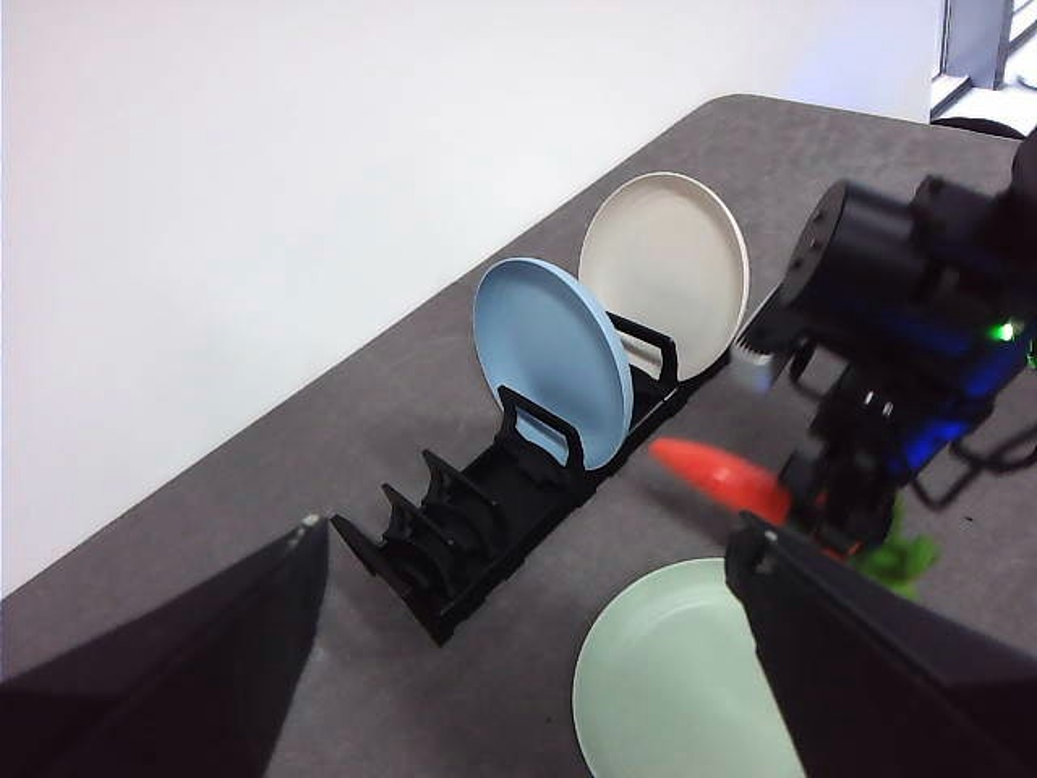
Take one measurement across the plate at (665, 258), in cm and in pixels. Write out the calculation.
Actual size ~ 14.9 cm
Opposite edges: (626, 316), (728, 209)
Apparent size = sqrt((728 - 626)**2 + (316 - 209)**2) = 148 px
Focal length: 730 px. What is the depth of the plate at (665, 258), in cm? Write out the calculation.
Depth = focal length * actual size / apparent size = 730 * 14.9 / 148 = 73.5 cm
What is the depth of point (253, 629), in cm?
10.1
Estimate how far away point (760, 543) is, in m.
0.12
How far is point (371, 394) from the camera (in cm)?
86.5
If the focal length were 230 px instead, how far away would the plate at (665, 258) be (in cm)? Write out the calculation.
Depth = focal length * actual size / apparent size = 230 * 14.9 / 148 = 23.2 cm
